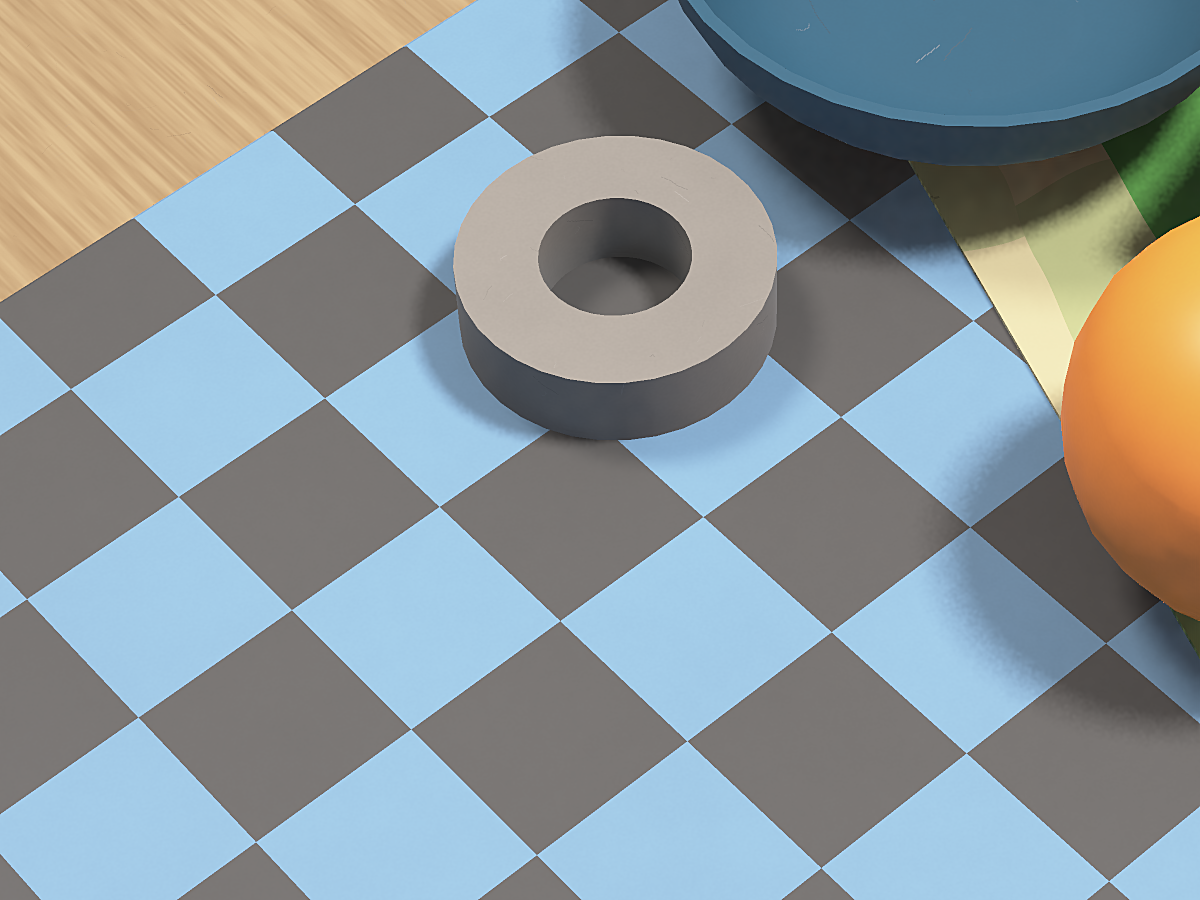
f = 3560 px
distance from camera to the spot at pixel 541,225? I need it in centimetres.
74.3 centimetres.
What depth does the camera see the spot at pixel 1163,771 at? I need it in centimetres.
67.9 centimetres.
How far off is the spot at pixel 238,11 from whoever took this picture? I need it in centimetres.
208.6 centimetres.
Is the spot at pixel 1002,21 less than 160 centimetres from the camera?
Yes.
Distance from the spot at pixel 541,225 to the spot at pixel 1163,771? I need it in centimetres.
17.4 centimetres.
